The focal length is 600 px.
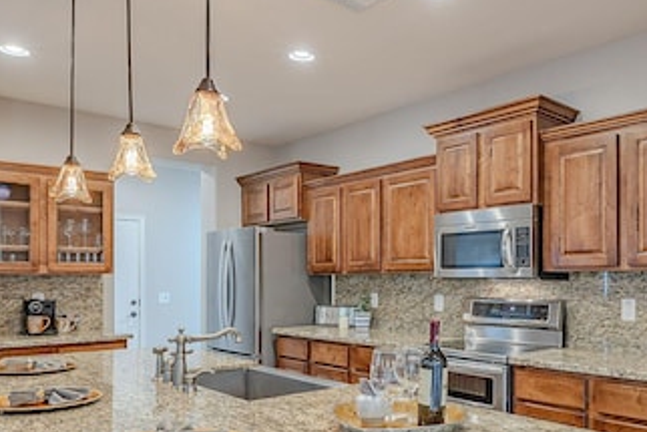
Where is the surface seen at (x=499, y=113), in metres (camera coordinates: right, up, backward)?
(1.08, 0.61, -3.63)

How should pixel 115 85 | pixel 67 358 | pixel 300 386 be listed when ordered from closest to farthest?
pixel 300 386 → pixel 67 358 → pixel 115 85

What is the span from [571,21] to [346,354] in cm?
262

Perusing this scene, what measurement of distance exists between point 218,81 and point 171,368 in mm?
2722

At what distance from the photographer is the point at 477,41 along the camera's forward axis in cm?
358

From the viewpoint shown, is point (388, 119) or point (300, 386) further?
point (388, 119)

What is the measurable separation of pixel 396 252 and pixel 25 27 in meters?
2.66

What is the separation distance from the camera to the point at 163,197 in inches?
319

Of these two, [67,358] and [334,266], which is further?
[334,266]

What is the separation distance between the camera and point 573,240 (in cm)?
327

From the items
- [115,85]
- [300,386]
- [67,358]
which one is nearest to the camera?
[300,386]

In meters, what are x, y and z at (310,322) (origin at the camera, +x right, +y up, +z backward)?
(-0.10, -0.98, -5.44)

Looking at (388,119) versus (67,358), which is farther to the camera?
(388,119)

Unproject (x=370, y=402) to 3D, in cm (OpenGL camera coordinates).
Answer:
(13, -50, -155)

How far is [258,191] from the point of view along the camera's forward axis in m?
5.92

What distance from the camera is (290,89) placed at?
460 cm

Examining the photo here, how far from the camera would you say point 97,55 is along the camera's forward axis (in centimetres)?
406

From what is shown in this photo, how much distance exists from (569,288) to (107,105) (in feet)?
12.5

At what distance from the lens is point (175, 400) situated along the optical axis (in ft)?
6.84

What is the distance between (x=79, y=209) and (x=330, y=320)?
2.24 metres

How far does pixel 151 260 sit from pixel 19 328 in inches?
116

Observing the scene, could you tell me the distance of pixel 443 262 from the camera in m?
3.98

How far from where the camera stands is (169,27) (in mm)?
3610
